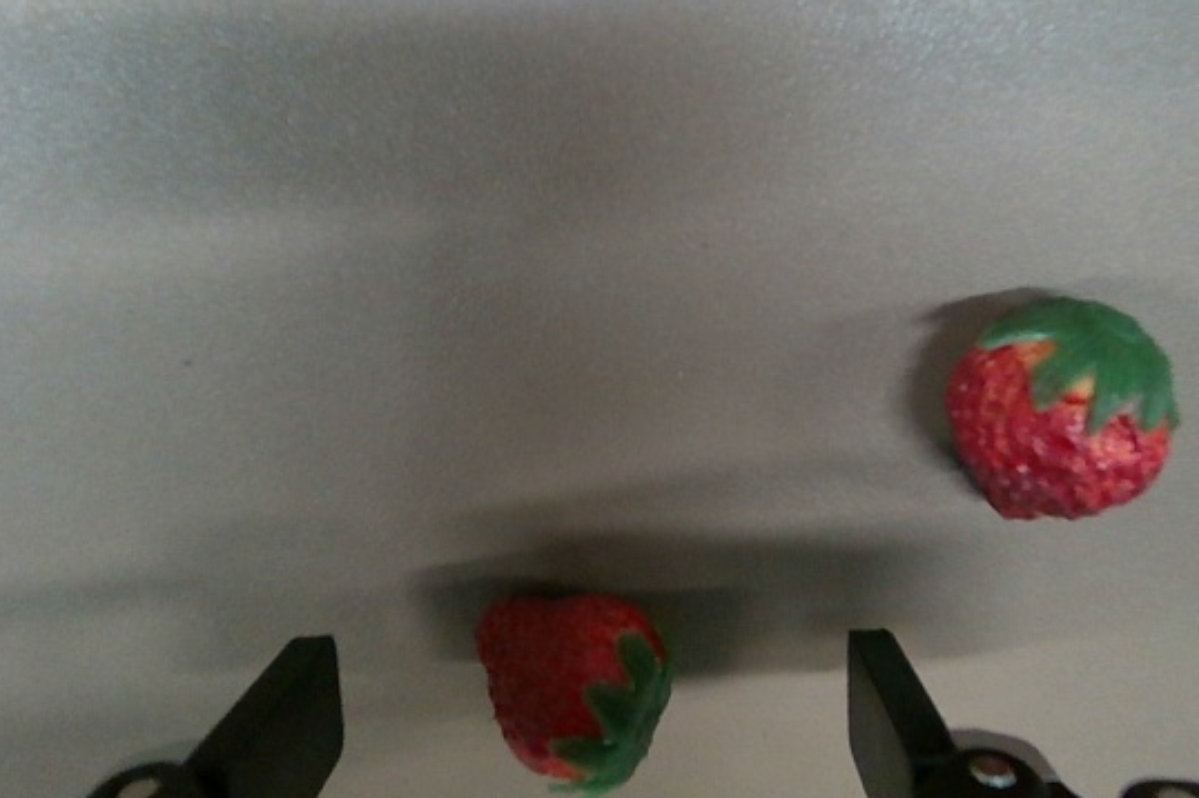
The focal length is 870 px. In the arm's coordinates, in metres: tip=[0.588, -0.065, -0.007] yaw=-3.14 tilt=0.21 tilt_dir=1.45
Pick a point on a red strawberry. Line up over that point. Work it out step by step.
Red strawberry: pixel (580, 669)
Going straight down, the gripper lands at: (595, 647)
Offset right in the picture ≈ -0.001 m
Offset up in the picture ≈ 0.008 m, after correcting for the viewing angle (in raw pixels, the point is below the landing spot)
Picture right, in the arm's axes = (cos(yaw), sin(yaw)) = (cos(-3.14), sin(-3.14)) = (-1.000, -0.002)
Picture up, in the arm's axes = (-sin(yaw), cos(yaw)) = (0.002, -1.000)
Move = offset right × picture right + offset up × picture up = -0.001 × (-1.000, -0.002) + 0.008 × (0.002, -1.000) = (0.001, -0.008) m
Goal = tip + move = (0.588, -0.065) + (0.001, -0.008) = (0.589, -0.073) m
Distance to move = √(0.001² + (-0.008)²) = 0.008 m
Lined up already (within 0.02 m)? 0.008 < 0.02, so yes
